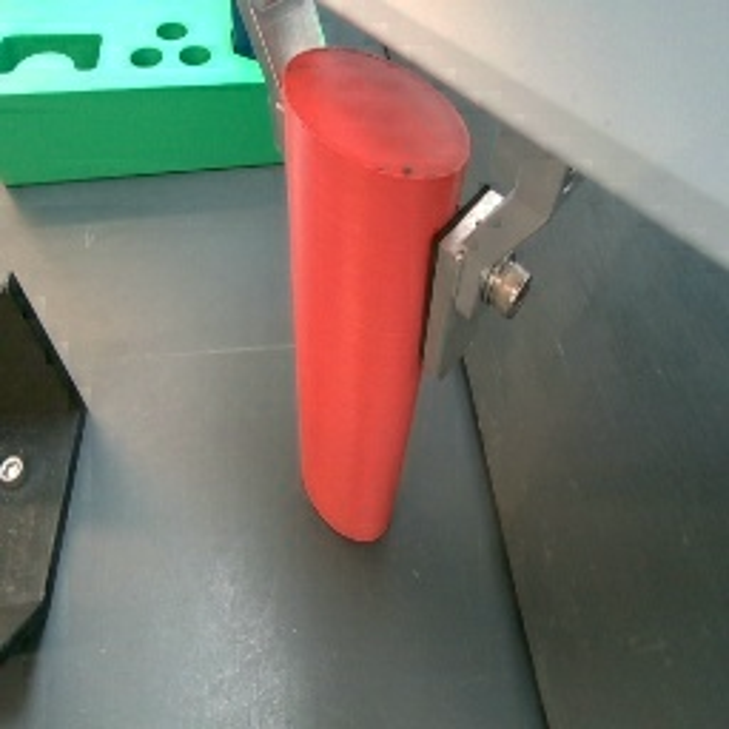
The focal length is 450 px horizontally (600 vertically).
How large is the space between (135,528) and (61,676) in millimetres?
50

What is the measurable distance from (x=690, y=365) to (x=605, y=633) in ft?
0.287

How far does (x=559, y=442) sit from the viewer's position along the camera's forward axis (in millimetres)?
207

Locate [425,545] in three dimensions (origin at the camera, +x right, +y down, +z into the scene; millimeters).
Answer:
(34, 66, 216)

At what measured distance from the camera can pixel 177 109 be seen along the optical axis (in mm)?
295

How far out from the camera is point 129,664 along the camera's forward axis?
18.2 centimetres

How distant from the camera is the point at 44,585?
186mm

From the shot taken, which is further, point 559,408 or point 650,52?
point 559,408

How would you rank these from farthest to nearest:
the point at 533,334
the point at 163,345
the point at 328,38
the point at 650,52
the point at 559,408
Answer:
the point at 328,38 → the point at 163,345 → the point at 533,334 → the point at 559,408 → the point at 650,52

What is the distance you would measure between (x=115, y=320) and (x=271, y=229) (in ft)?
0.354

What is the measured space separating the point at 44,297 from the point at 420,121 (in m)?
0.250

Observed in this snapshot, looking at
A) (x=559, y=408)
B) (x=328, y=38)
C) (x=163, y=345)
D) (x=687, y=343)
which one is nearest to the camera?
(x=687, y=343)

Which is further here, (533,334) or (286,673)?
(533,334)

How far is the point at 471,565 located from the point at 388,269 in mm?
138

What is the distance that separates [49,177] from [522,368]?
32.3 cm

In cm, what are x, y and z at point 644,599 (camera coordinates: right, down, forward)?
(11.0, 6.7, 16.8)

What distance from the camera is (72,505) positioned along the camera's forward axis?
0.687 ft

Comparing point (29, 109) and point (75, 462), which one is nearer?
point (75, 462)

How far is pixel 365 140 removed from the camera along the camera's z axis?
0.110 metres

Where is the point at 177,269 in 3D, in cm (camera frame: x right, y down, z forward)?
(-11.3, -4.6, 28.2)

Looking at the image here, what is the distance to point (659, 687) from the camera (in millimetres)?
158

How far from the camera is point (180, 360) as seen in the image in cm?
25.1

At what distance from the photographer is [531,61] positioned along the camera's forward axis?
6.9cm
